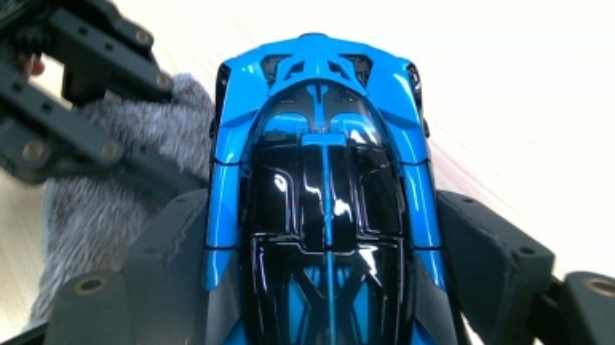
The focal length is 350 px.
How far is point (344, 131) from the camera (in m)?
0.085
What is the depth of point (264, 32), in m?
0.277
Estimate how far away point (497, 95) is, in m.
0.240
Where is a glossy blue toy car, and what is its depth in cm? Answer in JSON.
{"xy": [323, 230], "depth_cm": 7.5}
